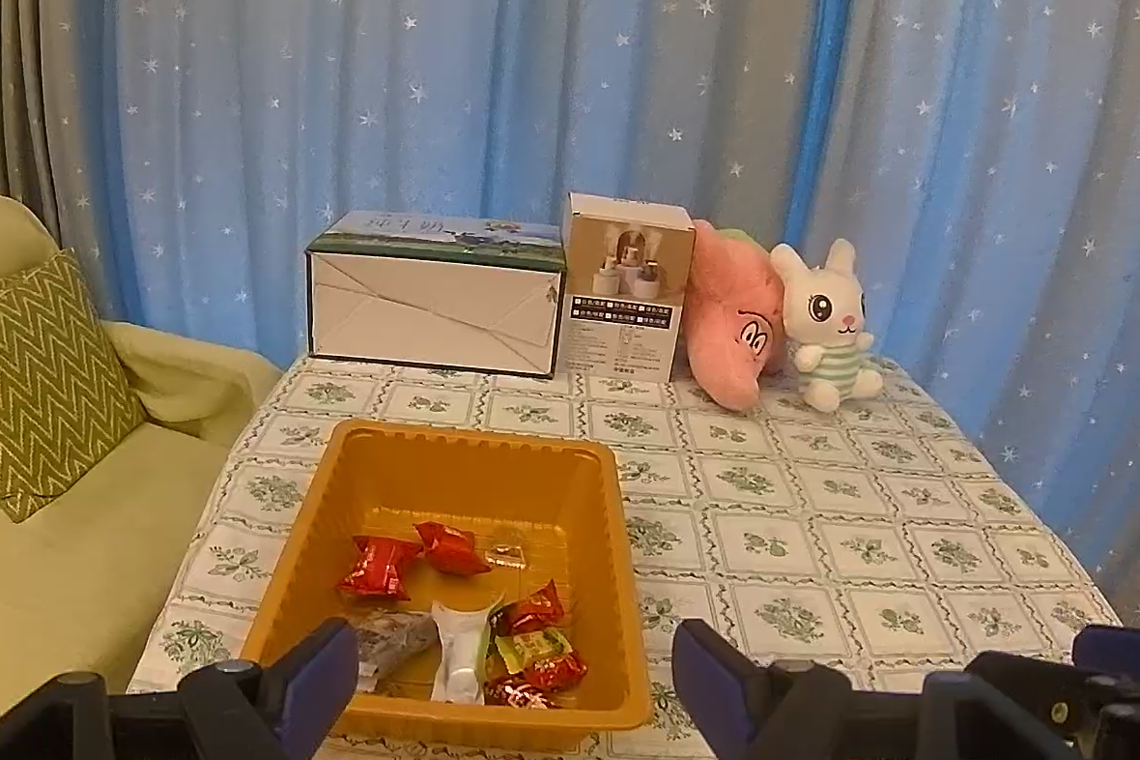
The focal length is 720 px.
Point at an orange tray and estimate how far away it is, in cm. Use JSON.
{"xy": [383, 480], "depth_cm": 55.8}
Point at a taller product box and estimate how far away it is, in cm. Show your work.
Pixel: (630, 253)
Edge pixels: (610, 376), (633, 201)
Size in the image = sqrt((633 - 610)^2 + (376 - 201)^2) = 177 px
Real size: about 19.6 cm
Distance = focal length * real size / size in the image = 720 * 19.6 / 177 = 79.7 cm
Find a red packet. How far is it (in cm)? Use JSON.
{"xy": [378, 571], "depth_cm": 46.7}
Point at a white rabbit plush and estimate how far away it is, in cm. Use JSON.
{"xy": [823, 301], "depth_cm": 73.2}
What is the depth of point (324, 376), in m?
0.740
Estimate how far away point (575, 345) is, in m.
0.788
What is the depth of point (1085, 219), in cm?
77.9
